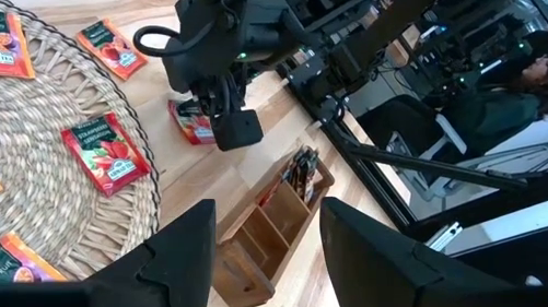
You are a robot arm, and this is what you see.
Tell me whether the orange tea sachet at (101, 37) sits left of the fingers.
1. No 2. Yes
2
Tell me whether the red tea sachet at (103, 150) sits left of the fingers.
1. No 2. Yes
2
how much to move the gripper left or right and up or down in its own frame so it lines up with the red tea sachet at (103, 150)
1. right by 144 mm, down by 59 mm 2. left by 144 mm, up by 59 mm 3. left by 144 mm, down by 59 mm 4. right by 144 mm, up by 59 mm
3
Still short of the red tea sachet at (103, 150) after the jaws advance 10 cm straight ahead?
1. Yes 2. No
1
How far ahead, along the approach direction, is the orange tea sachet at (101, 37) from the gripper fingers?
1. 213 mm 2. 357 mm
2
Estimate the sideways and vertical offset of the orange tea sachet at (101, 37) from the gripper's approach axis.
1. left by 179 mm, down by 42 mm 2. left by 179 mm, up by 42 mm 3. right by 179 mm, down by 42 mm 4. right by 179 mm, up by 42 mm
2
